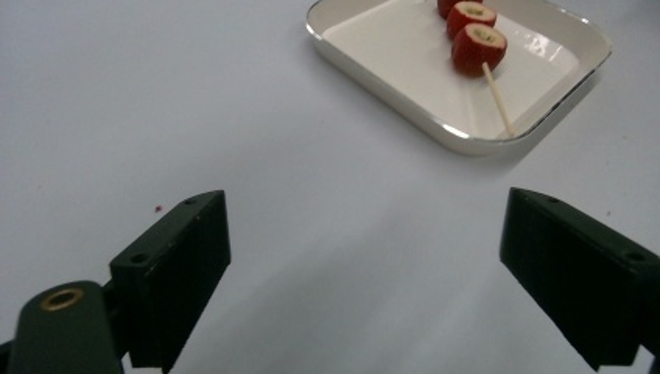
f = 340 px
camera depth of the spot at (14,267): 5.2 inches.
the spot at (355,354) minus the spot at (147,320) depth: 2.3 inches.
the spot at (584,139) distance from lens: 7.3 inches.
camera-to-spot at (134,28) distance: 8.8 inches.
camera-to-spot at (73,195) distance: 5.9 inches.
lens-to-spot at (27,133) distance: 6.7 inches.
